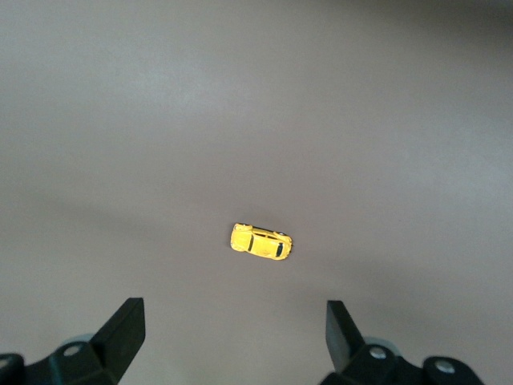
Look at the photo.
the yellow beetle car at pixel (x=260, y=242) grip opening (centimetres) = 5
